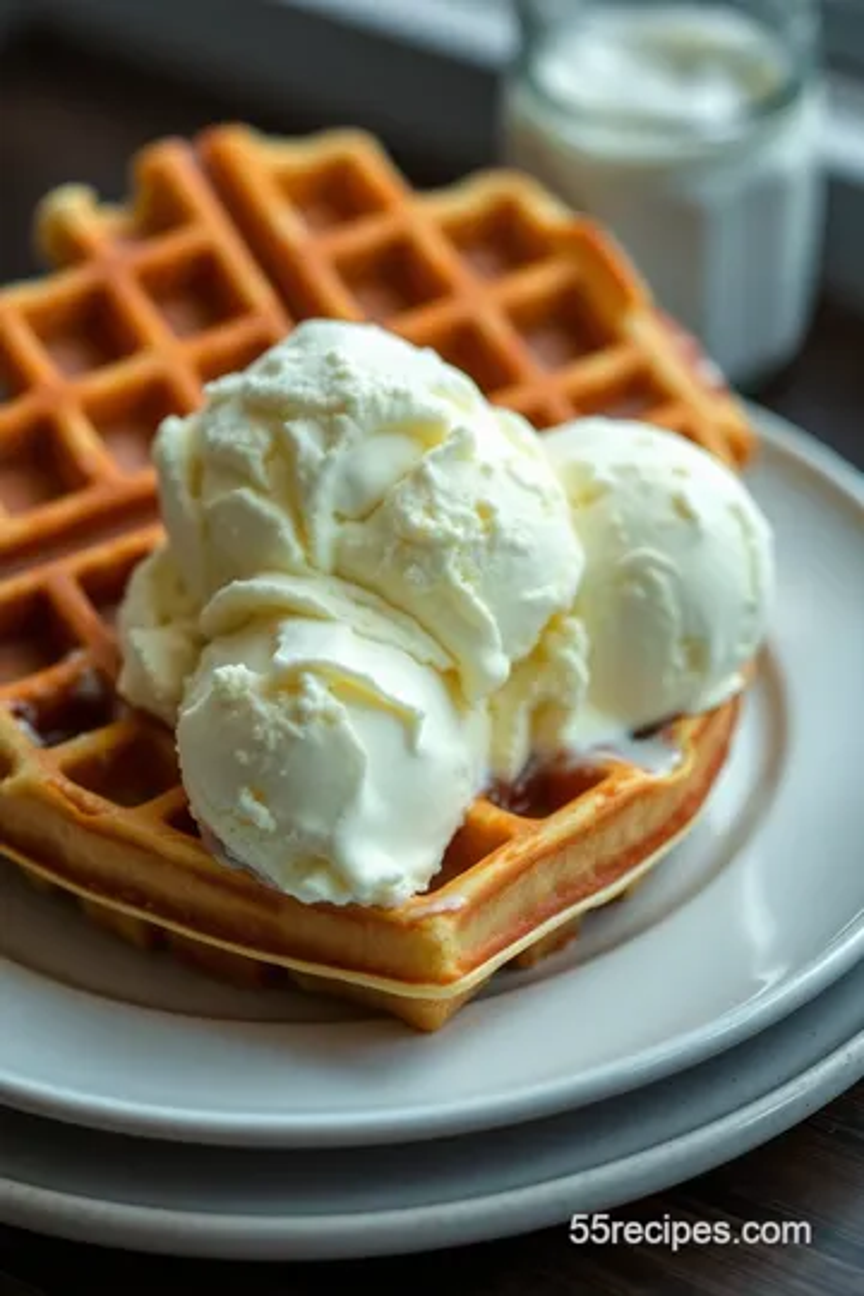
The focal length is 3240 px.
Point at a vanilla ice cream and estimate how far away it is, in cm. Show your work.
Pixel: (346, 606)
Endpoints: (308, 898), (380, 332)
Span in pixels = √((380 - 308)² + (898 - 332)²) = 571 px
True span ≈ 8.4 cm
Distance from the camera = focal length · true span / span in pixels = 3240 · 8.4 / 571 = 47.7 cm
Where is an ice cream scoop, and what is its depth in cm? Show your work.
Pixel: (373, 493)
Endpoints: (166, 421), (579, 574)
Span in pixels = √((579 - 166)² + (574 - 421)²) = 440 px
True span ≈ 6.5 cm
Distance from the camera = focal length · true span / span in pixels = 3240 · 6.5 / 440 = 47.9 cm
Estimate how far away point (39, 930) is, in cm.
49.5
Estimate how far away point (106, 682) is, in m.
0.509
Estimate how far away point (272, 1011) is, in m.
0.478
